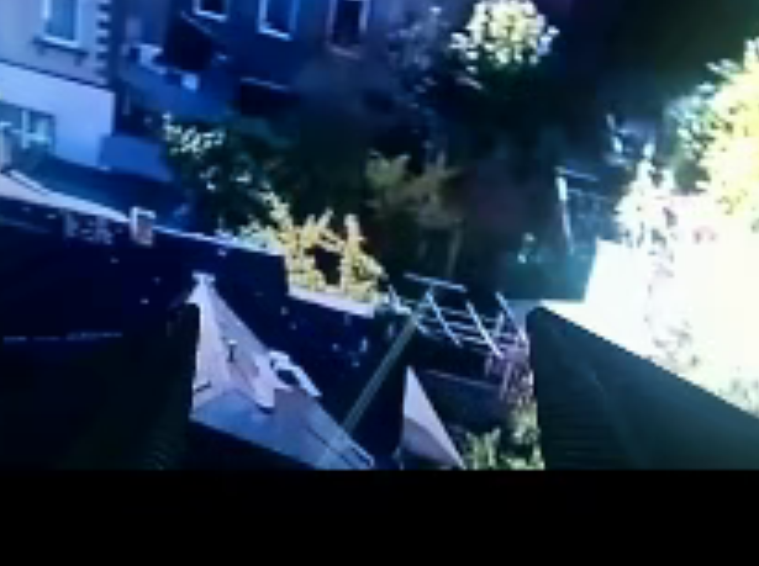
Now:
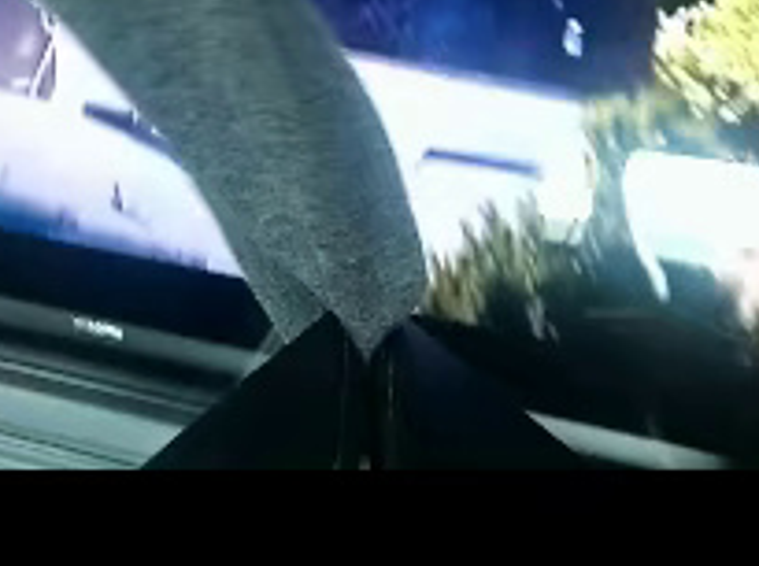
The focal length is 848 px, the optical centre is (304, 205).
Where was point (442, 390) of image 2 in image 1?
on the gripper
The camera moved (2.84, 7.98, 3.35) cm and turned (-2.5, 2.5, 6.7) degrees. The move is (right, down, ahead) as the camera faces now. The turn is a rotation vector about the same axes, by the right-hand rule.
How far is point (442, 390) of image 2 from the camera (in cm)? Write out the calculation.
Same point in image 1: it moves with the camera, so can't triangulate
Depth by eye ≈ 12.5 cm
